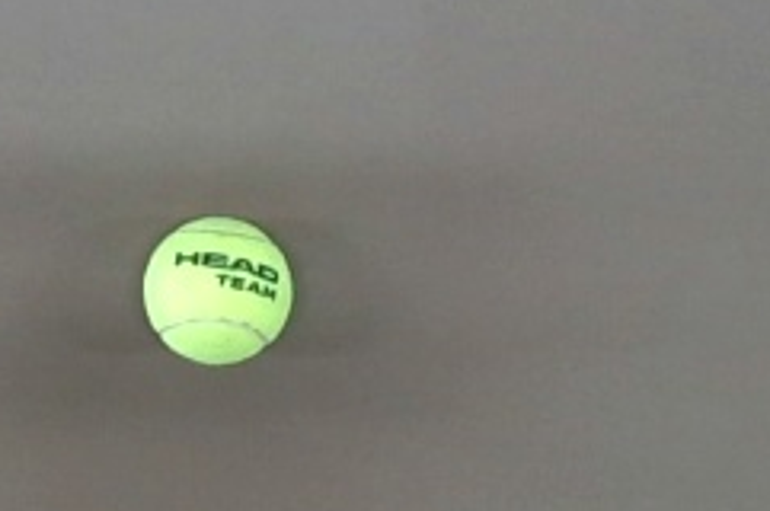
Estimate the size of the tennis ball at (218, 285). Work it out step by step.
Physical size ≈ 6.5 cm
Opposite edges: (218, 218), (218, 365)
Size in pixels = 365 − 218 = 147 px
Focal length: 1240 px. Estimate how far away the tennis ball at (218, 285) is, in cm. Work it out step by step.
Distance = focal length × physical size ÷ size in pixels = 1240 × 6.5 ÷ 147 = 54.8 cm
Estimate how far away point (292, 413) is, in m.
0.602
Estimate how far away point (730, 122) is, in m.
0.573
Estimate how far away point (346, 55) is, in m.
0.568
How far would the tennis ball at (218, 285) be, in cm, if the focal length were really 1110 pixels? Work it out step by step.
Distance = focal length × physical size ÷ size in pixels = 1110 × 6.5 ÷ 147 = 49.1 cm
